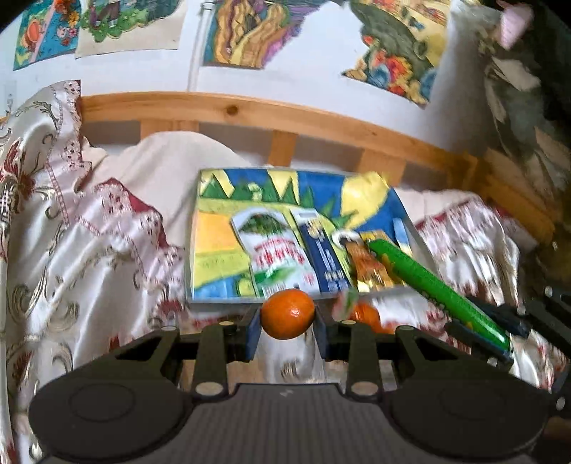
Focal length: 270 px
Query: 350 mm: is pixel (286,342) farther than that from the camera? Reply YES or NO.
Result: NO
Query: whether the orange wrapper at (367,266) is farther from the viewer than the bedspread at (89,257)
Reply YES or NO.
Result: YES
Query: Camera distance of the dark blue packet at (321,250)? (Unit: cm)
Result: roughly 37.3 cm
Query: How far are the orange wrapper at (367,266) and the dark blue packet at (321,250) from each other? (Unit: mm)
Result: roughly 72 mm
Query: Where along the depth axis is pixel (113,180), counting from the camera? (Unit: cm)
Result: roughly 28.9 cm
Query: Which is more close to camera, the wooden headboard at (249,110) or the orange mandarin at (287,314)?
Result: the orange mandarin
